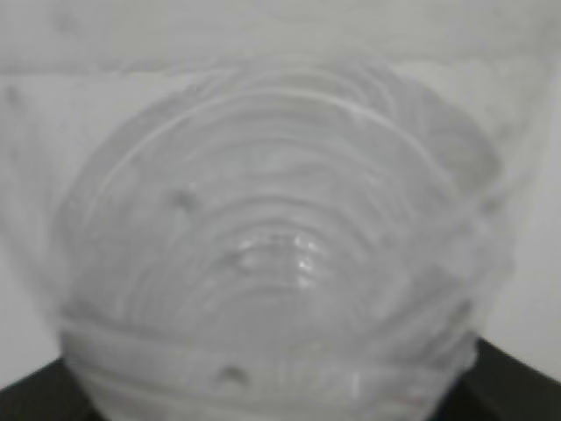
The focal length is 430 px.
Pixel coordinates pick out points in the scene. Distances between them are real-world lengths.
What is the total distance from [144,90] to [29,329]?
0.857 ft

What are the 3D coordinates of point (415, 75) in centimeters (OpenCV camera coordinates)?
(11.5, -10.2, 37.3)

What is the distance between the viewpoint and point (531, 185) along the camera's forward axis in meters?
0.259

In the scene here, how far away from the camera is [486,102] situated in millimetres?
328

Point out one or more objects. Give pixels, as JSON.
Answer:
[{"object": "bottle", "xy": [273, 255]}]

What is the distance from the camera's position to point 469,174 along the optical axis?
0.902ft

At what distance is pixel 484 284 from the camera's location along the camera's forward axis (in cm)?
21.5

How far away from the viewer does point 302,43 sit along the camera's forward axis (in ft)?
1.337

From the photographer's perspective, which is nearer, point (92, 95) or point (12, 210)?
point (12, 210)

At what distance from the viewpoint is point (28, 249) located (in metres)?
0.285

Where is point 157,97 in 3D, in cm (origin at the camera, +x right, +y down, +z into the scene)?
(-12.0, -9.3, 41.4)

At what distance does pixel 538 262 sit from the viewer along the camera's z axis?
0.719ft

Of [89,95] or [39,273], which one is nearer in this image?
[39,273]

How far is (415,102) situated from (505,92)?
2.62 inches

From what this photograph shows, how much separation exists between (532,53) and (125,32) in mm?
380

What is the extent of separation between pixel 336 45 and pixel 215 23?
0.382 ft

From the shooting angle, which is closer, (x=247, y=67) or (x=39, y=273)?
(x=39, y=273)

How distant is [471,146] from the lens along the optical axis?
294 mm
